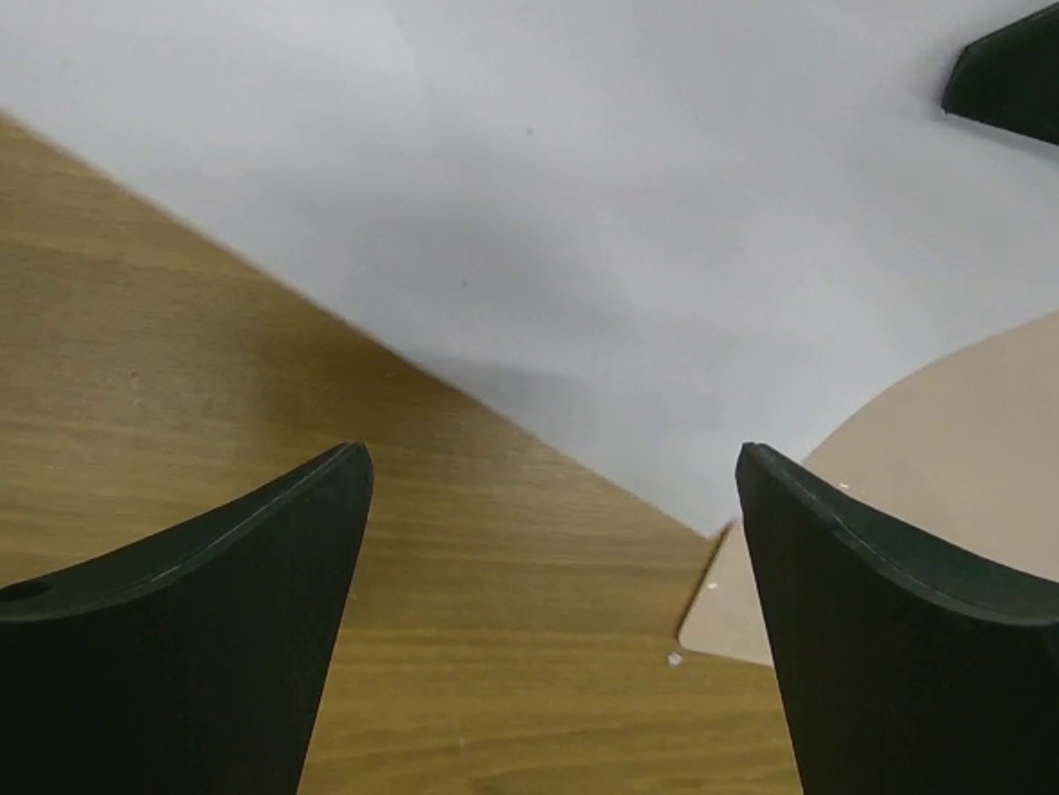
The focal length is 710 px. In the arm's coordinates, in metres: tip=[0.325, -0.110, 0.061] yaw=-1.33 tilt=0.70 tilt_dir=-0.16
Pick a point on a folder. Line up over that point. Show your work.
Folder: at (973, 435)
Spot straight below the gripper: (503, 398)
Offset right in the picture ≈ 0.167 m
Offset up in the picture ≈ -0.029 m
Picture right, in the arm's axes = (cos(yaw), sin(yaw)) = (cos(-1.33), sin(-1.33)) = (0.238, -0.971)
Picture up, in the arm's axes = (-sin(yaw), cos(yaw)) = (0.971, 0.238)
Move = offset right × picture right + offset up × picture up = 0.167 × (0.238, -0.971) + (-0.029) × (0.971, 0.238) = (0.012, -0.169) m
Target = tip + move = (0.325, -0.110) + (0.012, -0.169) = (0.337, -0.279) m
Length of the move = √(0.012² + (-0.169)²) = 0.169 m
Lined up before moving (within 0.02 m)? 0.169 ≥ 0.02, so no
